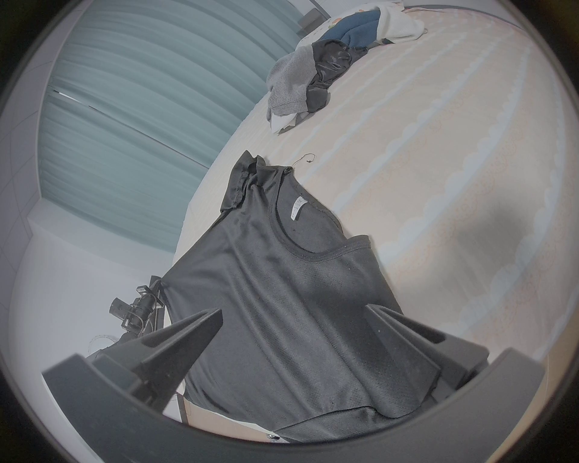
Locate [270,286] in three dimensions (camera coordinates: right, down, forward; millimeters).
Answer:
(-22, 67, 183)

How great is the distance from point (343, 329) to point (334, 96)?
37.9 centimetres

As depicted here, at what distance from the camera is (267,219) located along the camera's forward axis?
238 millimetres

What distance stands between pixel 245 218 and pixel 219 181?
1.439 feet

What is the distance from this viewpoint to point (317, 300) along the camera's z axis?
135 millimetres

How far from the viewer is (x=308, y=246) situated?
0.552 ft

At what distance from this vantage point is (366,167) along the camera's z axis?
15.1 cm

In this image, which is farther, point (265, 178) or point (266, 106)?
point (266, 106)

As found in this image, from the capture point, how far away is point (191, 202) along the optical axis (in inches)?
49.28

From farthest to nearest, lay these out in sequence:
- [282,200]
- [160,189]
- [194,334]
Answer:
[160,189] > [282,200] > [194,334]

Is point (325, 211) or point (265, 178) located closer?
point (325, 211)

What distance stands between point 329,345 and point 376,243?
0.095m

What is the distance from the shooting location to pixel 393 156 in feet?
0.431

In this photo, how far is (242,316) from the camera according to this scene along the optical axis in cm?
20.0

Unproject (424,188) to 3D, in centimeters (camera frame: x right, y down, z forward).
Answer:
(11.4, -3.6, 10.3)

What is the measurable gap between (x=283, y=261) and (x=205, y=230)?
16.92 inches

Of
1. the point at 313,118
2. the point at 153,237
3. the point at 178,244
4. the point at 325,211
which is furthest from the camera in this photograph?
the point at 153,237

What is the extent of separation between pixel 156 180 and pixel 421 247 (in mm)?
2050

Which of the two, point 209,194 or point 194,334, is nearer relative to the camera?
point 194,334

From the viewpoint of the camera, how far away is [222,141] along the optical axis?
1294 mm

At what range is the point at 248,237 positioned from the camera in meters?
0.259

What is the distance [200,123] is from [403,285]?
5.490 ft

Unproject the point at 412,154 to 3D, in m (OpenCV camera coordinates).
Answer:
(0.120, -0.074, 0.116)
